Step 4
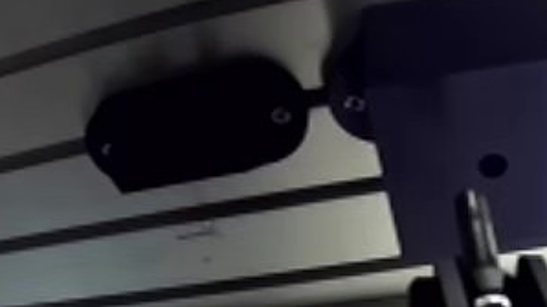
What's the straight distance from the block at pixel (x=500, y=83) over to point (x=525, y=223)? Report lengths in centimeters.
About 5.7 cm.
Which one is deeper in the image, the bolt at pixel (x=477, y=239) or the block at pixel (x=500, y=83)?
I'd go with the block.
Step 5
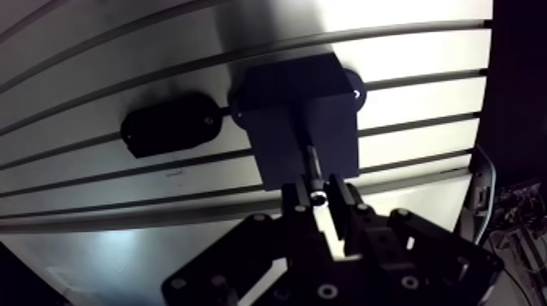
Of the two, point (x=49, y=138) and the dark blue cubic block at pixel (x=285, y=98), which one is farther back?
It's point (x=49, y=138).
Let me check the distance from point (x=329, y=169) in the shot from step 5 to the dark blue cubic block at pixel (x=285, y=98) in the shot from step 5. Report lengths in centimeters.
I'd say 6.4 cm.
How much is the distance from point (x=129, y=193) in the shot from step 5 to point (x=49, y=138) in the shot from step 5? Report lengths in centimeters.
11.9 cm
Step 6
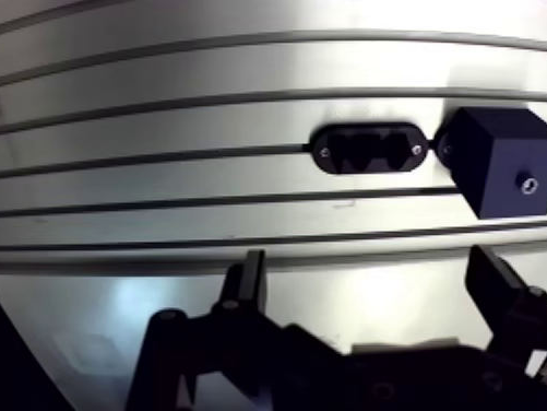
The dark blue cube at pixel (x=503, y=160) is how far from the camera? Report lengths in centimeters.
Roughly 29.0 cm from the viewpoint.
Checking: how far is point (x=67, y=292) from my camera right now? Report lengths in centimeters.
Somewhere near 45.7 cm.
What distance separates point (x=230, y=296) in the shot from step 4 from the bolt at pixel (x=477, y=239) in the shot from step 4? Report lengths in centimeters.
My estimate is 21.8 cm.
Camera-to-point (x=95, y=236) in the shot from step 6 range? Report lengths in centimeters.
Looks like 42.7 cm.
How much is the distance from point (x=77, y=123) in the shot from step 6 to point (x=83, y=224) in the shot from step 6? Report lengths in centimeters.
11.6 cm or so.
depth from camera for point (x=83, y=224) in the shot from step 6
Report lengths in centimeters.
The camera is 41.9 cm from point (x=83, y=224) in the shot from step 6.
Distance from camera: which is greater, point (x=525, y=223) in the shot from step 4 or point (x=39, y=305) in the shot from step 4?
That would be point (x=39, y=305) in the shot from step 4.
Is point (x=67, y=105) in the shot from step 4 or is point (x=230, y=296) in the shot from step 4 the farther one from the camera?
Point (x=230, y=296) in the shot from step 4 is the more distant one.
